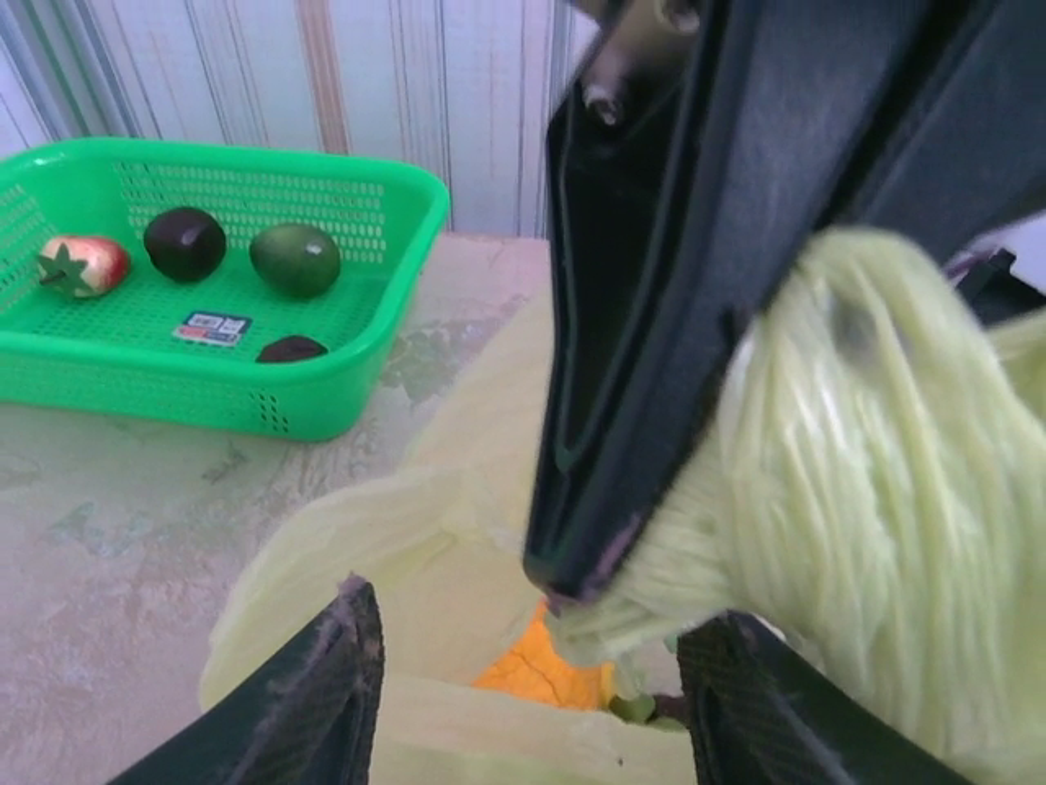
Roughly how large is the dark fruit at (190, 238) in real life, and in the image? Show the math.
Actual size ≈ 6.2 cm
Edges: (159, 270), (211, 218)
Size in pixels = √((211 − 159)² + (270 − 218)²) = 74 px
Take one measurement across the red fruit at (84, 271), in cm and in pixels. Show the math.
Actual size ≈ 4.9 cm
Edges: (84, 236), (84, 296)
Size in pixels = 296 − 236 = 60 px
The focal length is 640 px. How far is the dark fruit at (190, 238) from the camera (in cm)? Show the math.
Distance from the camera = focal length × actual size ÷ size in pixels = 640 × 6.2 ÷ 74 = 53.6 cm
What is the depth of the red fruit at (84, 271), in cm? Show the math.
Distance from the camera = focal length × actual size ÷ size in pixels = 640 × 4.9 ÷ 60 = 52.3 cm
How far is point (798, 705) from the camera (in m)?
0.063
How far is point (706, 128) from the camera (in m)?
0.057
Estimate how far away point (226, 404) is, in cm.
40.1
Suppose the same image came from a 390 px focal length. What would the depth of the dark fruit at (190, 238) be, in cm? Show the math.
Distance from the camera = focal length × actual size ÷ size in pixels = 390 × 6.2 ÷ 74 = 32.7 cm
